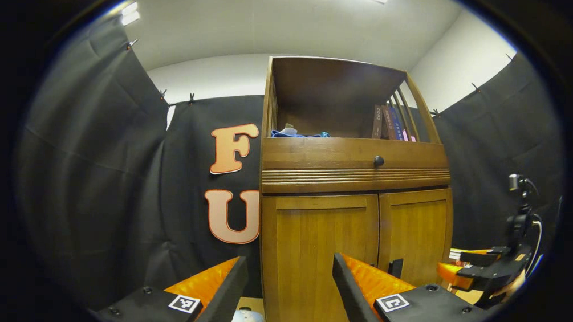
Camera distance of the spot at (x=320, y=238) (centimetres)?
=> About 37 centimetres
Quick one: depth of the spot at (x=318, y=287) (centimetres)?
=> About 33 centimetres
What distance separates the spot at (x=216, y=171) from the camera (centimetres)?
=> About 90 centimetres
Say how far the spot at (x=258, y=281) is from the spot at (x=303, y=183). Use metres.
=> About 0.75 metres
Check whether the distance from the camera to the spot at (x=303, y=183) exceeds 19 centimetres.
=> Yes
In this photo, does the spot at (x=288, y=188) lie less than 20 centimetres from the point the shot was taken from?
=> No
